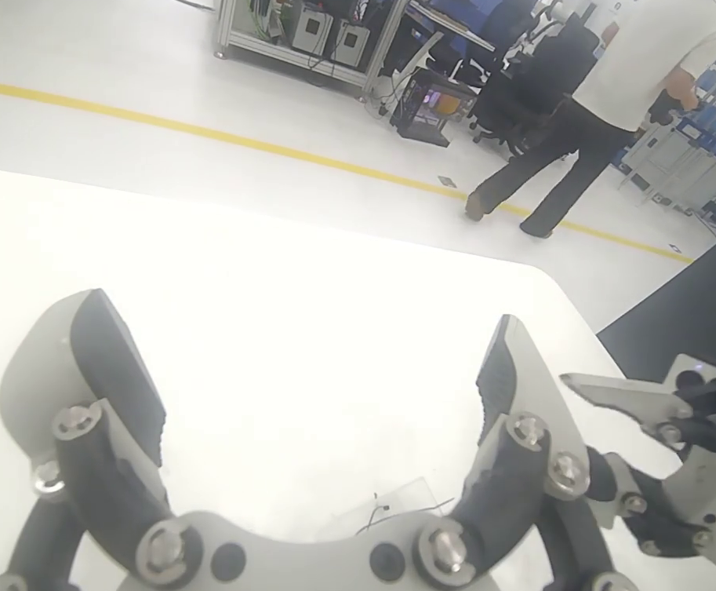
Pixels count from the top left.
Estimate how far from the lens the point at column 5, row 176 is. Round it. about 39 cm
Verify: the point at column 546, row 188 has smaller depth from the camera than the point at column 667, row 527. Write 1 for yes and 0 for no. 0
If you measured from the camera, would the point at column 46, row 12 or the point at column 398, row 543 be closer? the point at column 398, row 543
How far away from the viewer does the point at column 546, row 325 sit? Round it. about 66 cm
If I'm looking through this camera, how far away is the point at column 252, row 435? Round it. about 32 cm
